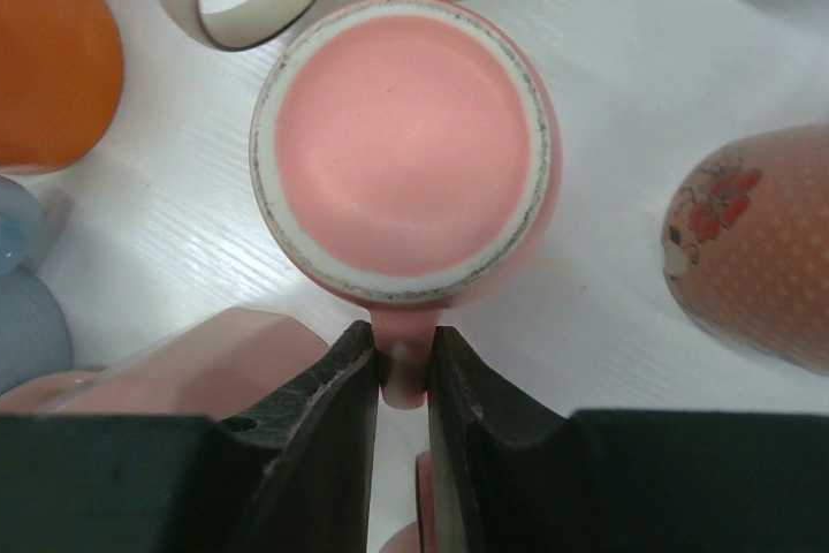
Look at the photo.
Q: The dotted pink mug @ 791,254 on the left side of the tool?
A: Nope
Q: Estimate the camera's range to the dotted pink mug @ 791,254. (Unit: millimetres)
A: Roughly 127 mm
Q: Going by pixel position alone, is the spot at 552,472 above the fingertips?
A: Nope
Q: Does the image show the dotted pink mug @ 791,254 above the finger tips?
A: Yep
